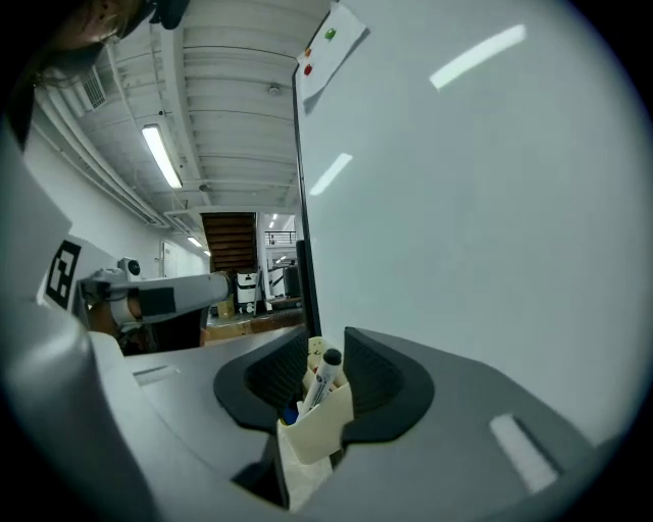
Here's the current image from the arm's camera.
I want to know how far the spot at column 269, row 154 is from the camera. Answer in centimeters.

approximately 189.4cm

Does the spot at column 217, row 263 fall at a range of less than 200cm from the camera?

no

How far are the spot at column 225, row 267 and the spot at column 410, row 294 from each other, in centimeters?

approximately 457.2cm

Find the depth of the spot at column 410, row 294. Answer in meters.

approximately 0.106m

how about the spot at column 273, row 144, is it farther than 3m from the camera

no

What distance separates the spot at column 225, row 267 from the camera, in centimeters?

approximately 372.6cm

